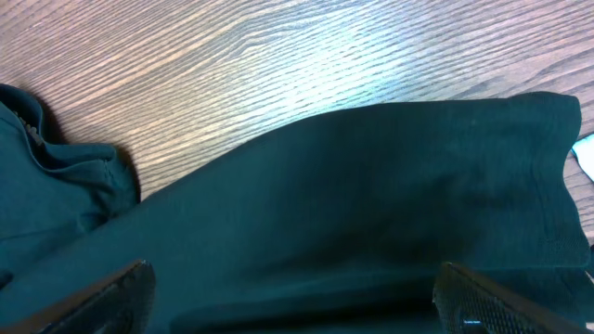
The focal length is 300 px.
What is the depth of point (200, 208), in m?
0.231
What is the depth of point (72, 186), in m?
0.248
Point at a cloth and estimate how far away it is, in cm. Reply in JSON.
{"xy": [295, 240], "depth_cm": 23.2}
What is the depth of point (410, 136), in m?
0.204
